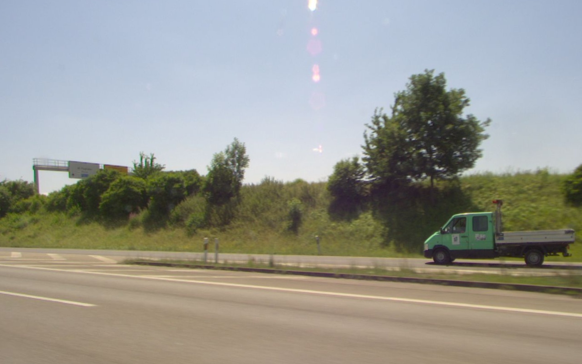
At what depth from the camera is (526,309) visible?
8054 millimetres

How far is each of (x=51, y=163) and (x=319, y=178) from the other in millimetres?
52841

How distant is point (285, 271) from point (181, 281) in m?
3.45

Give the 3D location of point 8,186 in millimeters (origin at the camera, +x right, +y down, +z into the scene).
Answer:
(-34943, 667, 58462)

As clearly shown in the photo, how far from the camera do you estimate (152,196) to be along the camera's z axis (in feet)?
141

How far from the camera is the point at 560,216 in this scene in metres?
23.6

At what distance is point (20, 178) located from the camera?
60809mm

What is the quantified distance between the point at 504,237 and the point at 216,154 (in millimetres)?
27334

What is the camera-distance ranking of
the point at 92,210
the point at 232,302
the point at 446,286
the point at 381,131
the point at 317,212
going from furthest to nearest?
1. the point at 92,210
2. the point at 317,212
3. the point at 381,131
4. the point at 446,286
5. the point at 232,302

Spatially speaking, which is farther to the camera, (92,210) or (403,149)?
(92,210)

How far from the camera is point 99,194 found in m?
47.4

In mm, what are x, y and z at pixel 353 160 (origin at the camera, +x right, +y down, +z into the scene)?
(4593, -1499, 32755)

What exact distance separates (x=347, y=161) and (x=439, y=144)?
7.56 metres

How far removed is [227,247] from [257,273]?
1636cm

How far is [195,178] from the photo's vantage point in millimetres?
43569

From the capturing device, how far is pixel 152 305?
28.2 feet

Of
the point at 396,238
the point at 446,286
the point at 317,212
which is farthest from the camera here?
the point at 317,212

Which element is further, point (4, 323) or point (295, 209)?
point (295, 209)

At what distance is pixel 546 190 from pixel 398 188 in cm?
878

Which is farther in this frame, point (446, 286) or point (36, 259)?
point (36, 259)

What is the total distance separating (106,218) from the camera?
44773 mm

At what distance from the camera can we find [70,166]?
73.2 meters

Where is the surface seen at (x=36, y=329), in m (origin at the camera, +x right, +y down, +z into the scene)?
(-3.76, 2.09, 6.73)
